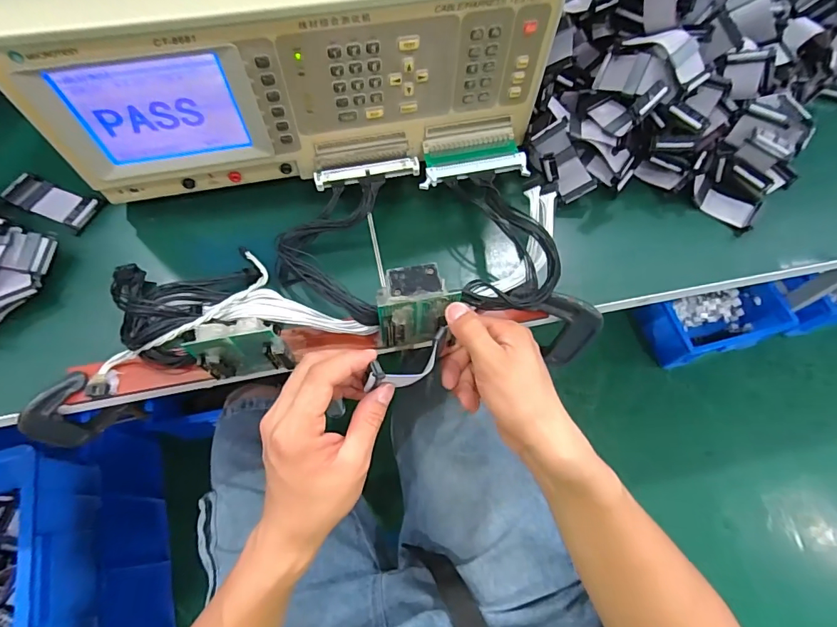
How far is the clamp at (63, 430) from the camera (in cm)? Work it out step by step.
Endpoints: (17, 428), (141, 411)
Physical size ≈ 11.0 cm
Size in the image = sqrt((141 - 17)^2 + (428 - 411)^2) = 125 px
Focal length ≈ 450 px
Depth = focal length * physical size / size in the image = 450 * 11.0 / 125 = 39.6 cm
